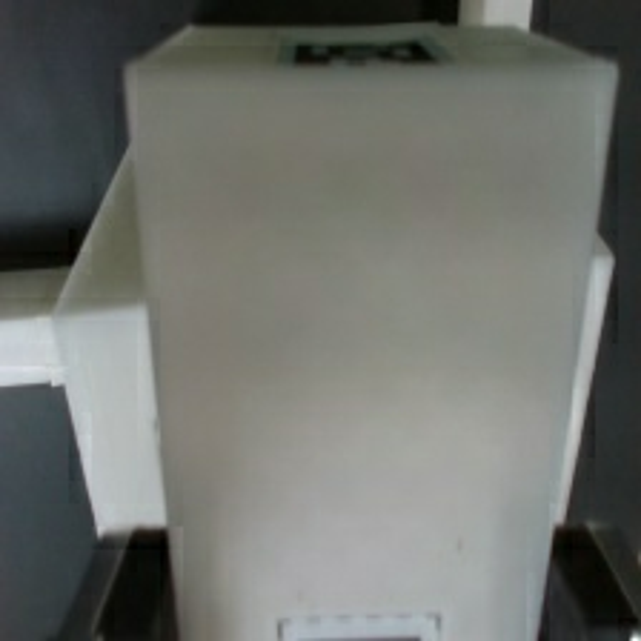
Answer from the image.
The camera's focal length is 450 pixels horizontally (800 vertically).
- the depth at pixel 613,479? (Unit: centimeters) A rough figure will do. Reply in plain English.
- The estimated depth of pixel 613,479 from the camera is 30 cm.
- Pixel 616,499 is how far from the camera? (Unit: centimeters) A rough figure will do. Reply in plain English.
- Pixel 616,499 appears at a camera distance of 31 cm.
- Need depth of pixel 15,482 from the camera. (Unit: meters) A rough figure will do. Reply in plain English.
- In camera coordinates, pixel 15,482 has a depth of 0.26 m.
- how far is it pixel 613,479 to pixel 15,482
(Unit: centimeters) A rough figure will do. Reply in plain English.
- The direct distance between pixel 613,479 and pixel 15,482 works out to 37 cm.
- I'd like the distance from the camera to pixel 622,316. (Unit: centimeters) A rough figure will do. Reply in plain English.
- The camera is separated from pixel 622,316 by 27 cm.
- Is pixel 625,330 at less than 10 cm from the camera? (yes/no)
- No.
